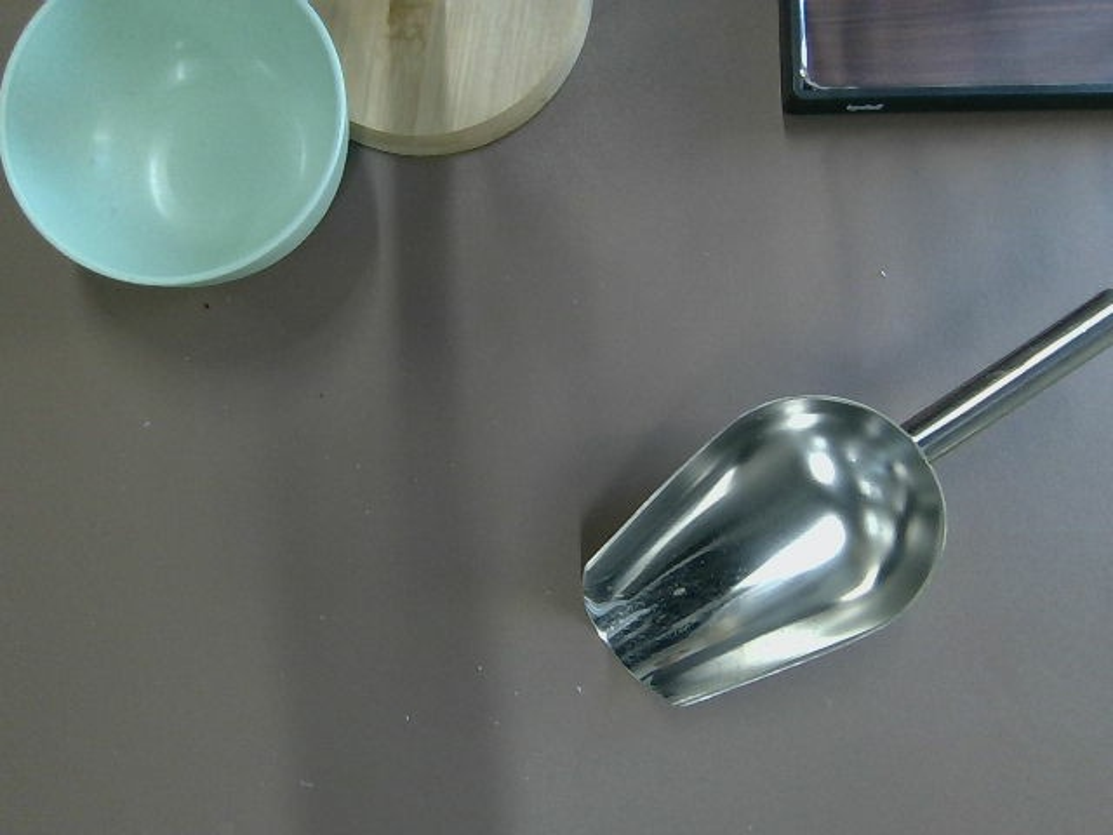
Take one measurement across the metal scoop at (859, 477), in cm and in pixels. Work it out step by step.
True span ≈ 8.3 cm
Endpoints: (825, 398), (912, 597)
Apparent span = √((912 - 825)² + (597 - 398)²) = 217 px
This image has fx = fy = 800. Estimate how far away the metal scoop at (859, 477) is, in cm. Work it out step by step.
Depth = focal length × true span / apparent span = 800 × 8.3 / 217 = 30.6 cm
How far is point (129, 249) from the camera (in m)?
0.325
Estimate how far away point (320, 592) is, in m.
0.350
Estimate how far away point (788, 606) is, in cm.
32.2
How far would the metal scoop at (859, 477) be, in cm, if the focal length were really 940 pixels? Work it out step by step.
Depth = focal length × true span / apparent span = 940 × 8.3 / 217 = 36.0 cm
